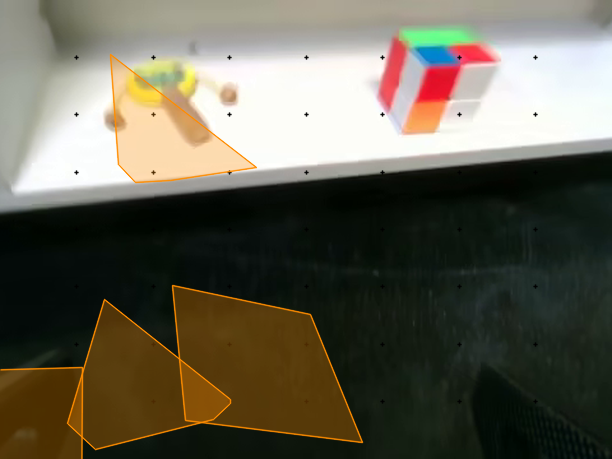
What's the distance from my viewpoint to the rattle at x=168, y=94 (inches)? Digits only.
11.3
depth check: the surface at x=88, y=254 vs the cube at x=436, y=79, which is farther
surface at x=88, y=254
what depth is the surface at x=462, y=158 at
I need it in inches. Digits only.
11.7
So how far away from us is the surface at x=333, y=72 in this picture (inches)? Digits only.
13.6
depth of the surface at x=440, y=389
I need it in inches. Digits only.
10.6
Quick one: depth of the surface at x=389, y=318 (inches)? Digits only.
11.8
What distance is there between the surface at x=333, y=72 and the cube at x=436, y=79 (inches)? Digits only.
4.2
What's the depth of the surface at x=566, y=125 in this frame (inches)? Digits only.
12.7
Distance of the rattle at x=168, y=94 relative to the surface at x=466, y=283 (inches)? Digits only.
10.2
